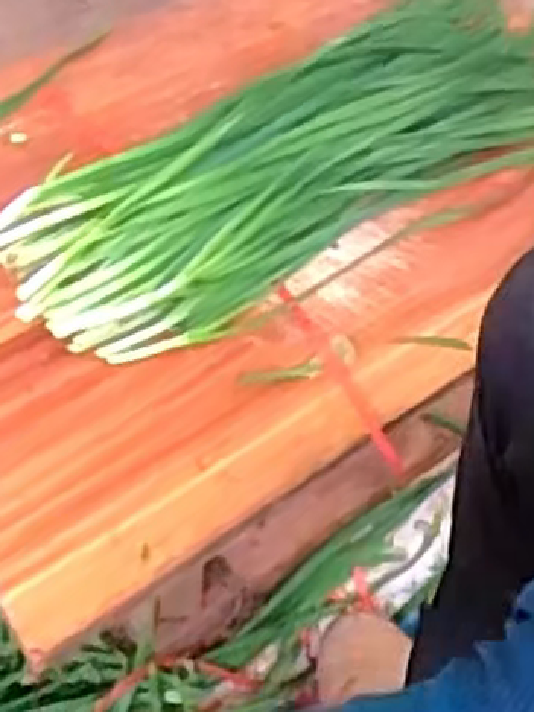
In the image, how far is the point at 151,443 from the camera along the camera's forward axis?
618 millimetres

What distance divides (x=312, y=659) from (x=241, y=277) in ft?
1.110

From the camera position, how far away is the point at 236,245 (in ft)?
2.114

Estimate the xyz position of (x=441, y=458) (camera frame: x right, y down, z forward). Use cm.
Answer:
(14.1, 8.0, 93.2)

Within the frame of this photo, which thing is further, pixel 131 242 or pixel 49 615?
pixel 131 242

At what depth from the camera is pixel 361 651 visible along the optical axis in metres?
0.824

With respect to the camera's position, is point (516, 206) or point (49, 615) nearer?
point (49, 615)

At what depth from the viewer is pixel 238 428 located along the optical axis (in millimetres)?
622

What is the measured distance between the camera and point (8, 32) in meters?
1.276

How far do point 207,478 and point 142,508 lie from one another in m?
0.036

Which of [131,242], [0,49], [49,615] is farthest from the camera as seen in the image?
[0,49]

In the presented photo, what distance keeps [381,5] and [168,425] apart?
417mm

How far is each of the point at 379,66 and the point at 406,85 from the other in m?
0.027

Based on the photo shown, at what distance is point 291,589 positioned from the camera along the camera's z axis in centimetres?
87.2

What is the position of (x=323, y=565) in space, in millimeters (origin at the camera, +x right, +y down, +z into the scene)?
(43, 153, 884)

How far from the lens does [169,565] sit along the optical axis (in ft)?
1.865

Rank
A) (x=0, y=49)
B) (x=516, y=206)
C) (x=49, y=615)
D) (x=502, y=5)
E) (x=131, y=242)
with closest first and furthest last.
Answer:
(x=49, y=615)
(x=131, y=242)
(x=516, y=206)
(x=502, y=5)
(x=0, y=49)

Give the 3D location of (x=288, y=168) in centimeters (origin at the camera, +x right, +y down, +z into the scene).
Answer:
(1.3, -11.3, 67.6)

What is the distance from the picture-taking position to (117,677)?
0.829 meters

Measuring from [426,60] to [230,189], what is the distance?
200 millimetres

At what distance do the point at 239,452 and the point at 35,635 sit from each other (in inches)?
5.29

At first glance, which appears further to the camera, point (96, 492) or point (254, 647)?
point (254, 647)

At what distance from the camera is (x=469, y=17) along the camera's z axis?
823 millimetres
